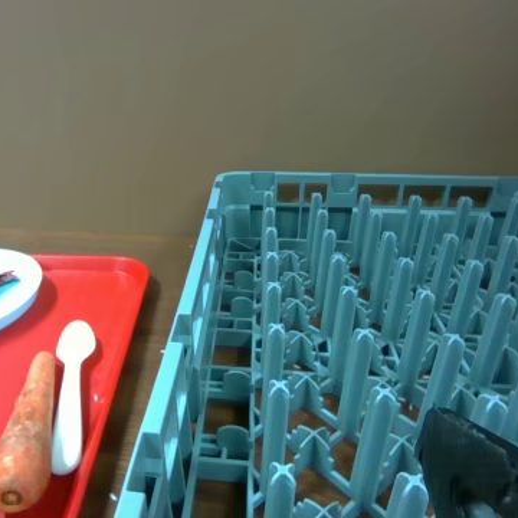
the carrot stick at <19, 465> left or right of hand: left
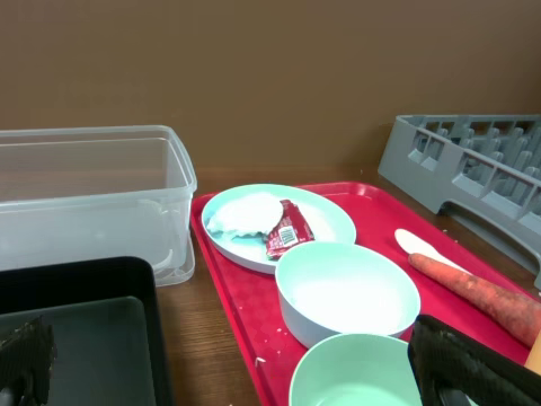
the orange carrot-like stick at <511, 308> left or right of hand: right
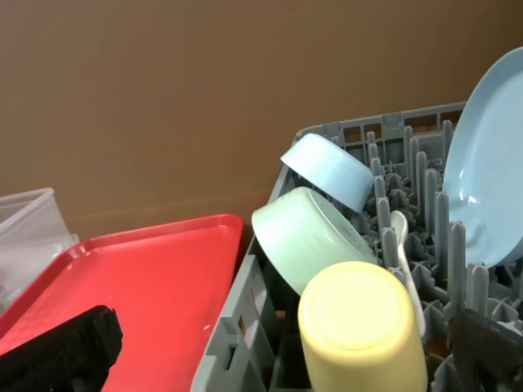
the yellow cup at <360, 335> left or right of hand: right
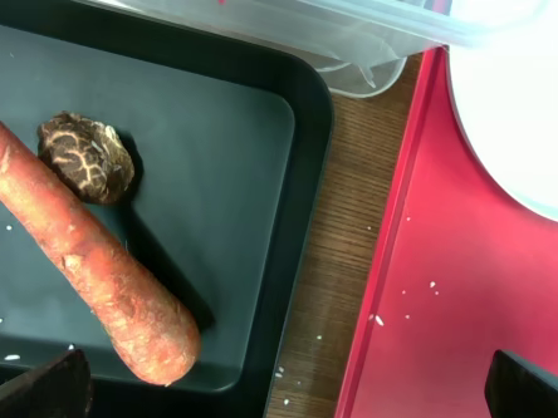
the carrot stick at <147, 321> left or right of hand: left
